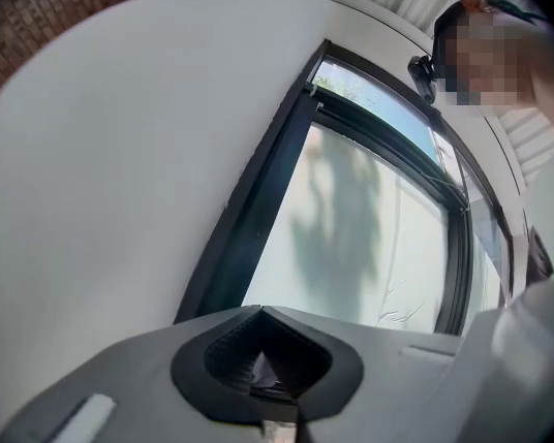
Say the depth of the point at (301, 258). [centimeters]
37.0 cm
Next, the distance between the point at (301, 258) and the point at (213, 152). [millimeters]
298 mm
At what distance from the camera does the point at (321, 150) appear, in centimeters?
47.3 cm
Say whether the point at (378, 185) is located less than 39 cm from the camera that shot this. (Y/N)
N
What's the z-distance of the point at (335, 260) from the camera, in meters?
0.389 m
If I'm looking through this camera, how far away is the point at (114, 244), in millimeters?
179 mm
